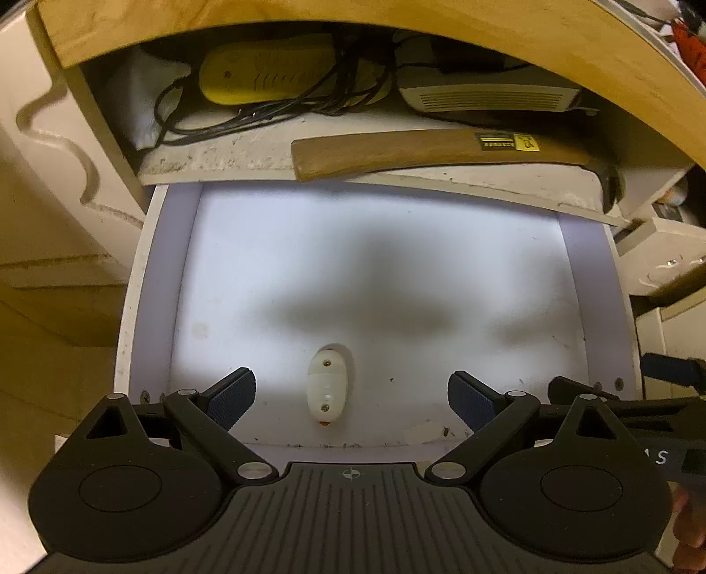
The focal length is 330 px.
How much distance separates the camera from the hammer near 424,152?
211 mm.

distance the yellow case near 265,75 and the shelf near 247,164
69 mm.

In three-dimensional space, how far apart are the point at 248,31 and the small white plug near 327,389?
276 mm.

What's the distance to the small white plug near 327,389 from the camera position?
237 mm.

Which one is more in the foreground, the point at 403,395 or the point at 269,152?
The point at 269,152.

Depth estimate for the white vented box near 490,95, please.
217 mm.

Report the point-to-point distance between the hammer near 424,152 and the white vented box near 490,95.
92 mm.

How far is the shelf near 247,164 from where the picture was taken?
217 mm.

